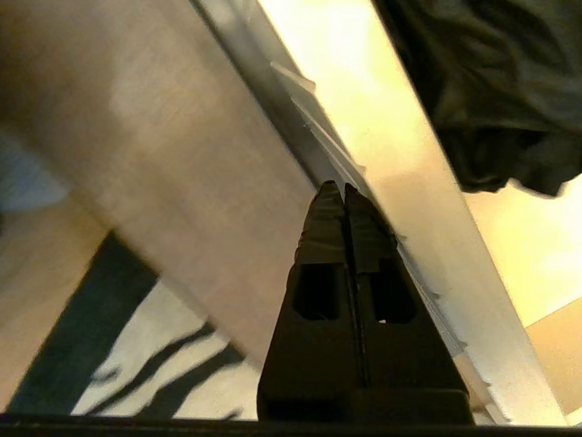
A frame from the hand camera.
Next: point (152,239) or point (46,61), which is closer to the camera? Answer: Point (46,61)
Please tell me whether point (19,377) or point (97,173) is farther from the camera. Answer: Point (19,377)
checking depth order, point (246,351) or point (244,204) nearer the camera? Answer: Point (244,204)
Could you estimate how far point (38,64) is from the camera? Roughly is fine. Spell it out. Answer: Forty-four centimetres
